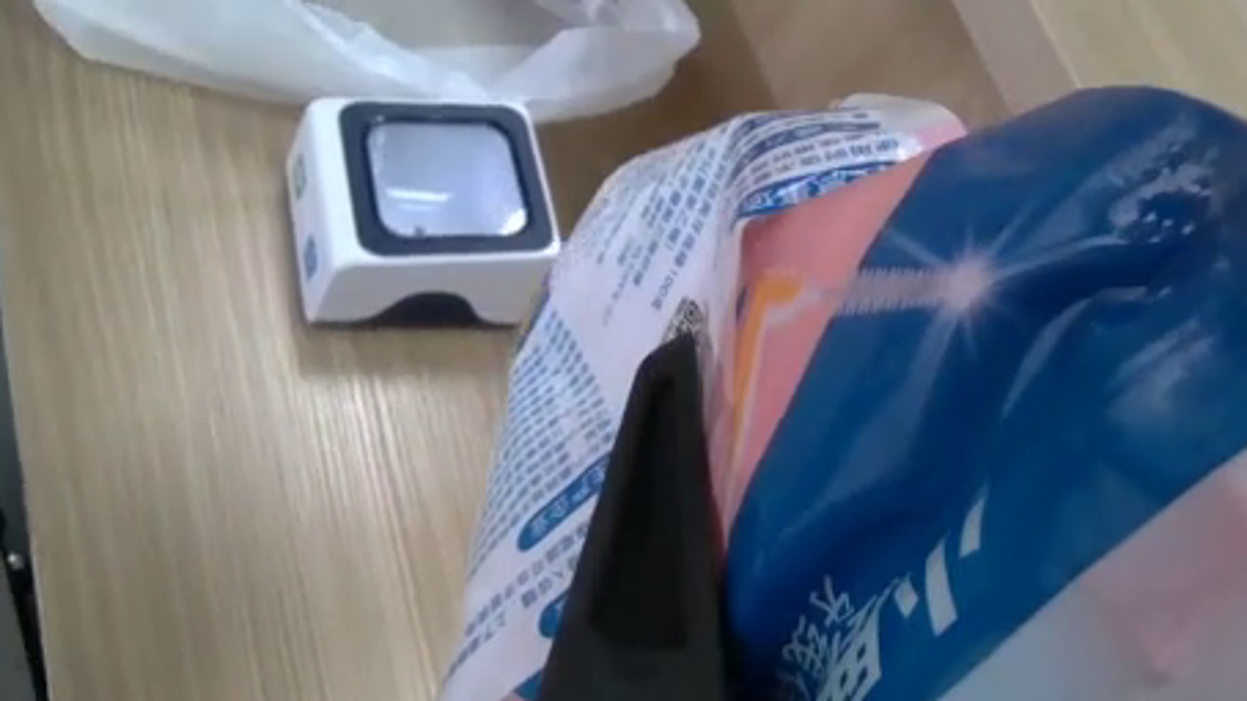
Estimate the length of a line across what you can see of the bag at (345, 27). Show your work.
Physical size ≈ 32.2 cm
Edges: (56, 27), (696, 27)
Size in the image = 696 - 56 = 640 px
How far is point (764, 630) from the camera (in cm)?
7.7
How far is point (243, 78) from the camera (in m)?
0.440
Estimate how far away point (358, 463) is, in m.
0.404
